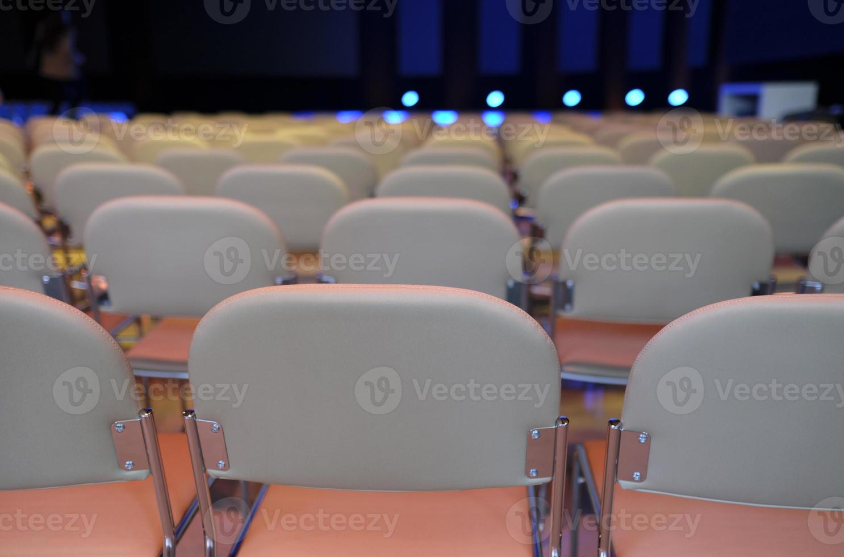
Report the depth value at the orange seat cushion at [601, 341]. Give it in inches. Close to 60.5 in.
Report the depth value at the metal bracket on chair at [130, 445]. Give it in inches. Close to 37.9 in.
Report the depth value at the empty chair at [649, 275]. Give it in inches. Close to 53.5 in.
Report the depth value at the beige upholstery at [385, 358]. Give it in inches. Close to 35.1 in.
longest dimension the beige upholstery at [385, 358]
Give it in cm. It's 42.5 cm long.
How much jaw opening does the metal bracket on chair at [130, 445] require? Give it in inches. I'd put it at 1.5 in.
